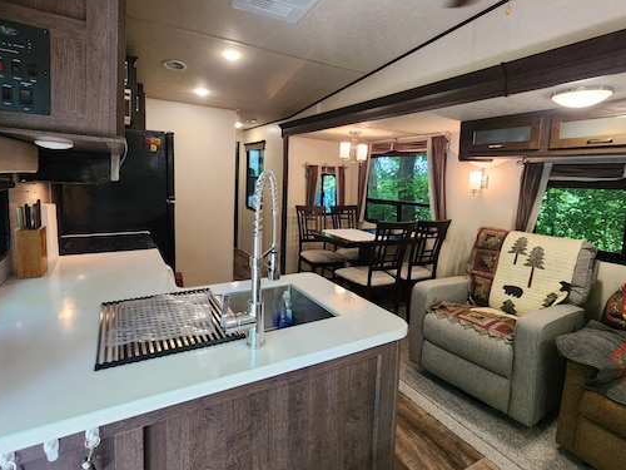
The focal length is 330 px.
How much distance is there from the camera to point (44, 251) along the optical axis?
5.48 feet

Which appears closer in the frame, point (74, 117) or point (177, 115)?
point (74, 117)

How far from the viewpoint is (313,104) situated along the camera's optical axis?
3935 millimetres

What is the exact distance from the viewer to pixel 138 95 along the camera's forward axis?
9.75ft

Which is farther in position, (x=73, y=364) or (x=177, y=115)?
(x=177, y=115)

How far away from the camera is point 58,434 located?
0.72m

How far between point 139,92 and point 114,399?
3.17 metres

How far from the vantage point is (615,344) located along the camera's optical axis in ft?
6.10

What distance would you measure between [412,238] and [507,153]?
1.10m

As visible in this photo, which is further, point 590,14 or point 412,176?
point 412,176

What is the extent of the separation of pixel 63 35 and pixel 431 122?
2945 mm

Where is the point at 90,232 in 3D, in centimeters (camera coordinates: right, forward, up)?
(-173, 257, 3)

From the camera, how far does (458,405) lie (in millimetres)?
2372

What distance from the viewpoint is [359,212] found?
5.07 m

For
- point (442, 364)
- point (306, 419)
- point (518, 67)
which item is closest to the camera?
point (306, 419)

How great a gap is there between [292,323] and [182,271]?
294 centimetres

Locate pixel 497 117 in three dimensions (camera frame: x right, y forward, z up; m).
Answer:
(1.49, 2.67, 0.96)

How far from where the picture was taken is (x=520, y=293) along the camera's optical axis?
2611mm

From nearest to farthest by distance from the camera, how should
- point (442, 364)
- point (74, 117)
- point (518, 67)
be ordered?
point (74, 117)
point (518, 67)
point (442, 364)

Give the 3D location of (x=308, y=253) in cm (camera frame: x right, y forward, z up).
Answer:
(-6, 423, -22)

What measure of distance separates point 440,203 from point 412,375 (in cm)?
198

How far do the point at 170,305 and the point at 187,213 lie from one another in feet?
9.92

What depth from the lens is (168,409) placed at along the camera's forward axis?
87 centimetres
